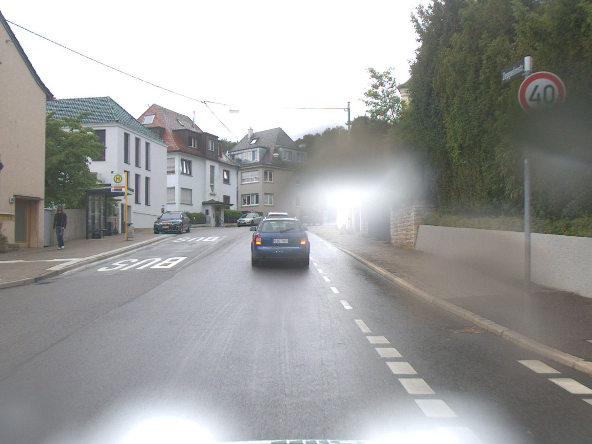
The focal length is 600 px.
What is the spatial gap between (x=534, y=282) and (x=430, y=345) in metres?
5.53

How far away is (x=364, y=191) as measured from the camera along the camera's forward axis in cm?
3484

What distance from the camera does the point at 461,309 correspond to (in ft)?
31.6

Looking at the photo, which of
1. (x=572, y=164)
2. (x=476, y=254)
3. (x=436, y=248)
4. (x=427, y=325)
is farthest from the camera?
(x=436, y=248)

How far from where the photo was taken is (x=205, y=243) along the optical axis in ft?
93.7

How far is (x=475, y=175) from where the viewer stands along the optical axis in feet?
55.6

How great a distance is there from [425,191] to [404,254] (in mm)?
3504

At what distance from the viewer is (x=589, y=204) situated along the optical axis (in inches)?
471

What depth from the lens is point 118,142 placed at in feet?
150

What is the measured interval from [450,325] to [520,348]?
1.31 m

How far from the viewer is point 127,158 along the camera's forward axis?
47.6m

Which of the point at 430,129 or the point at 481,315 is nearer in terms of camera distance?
the point at 481,315

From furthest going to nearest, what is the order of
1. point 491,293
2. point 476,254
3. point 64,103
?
point 64,103, point 476,254, point 491,293

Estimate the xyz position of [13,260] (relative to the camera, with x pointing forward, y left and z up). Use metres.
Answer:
(19.35, 9.21, -1.20)

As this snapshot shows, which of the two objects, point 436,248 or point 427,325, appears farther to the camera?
point 436,248

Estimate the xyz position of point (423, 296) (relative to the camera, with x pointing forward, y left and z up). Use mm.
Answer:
(11460, -2425, -1363)

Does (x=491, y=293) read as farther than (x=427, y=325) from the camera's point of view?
Yes

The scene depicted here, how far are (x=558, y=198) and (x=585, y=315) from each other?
4.76 metres

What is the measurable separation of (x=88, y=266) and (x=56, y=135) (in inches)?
688

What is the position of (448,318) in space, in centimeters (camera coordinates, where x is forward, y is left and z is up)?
(915, -232, -140)

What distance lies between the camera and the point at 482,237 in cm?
1570

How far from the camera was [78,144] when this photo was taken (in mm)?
33382

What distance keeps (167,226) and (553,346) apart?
116 feet
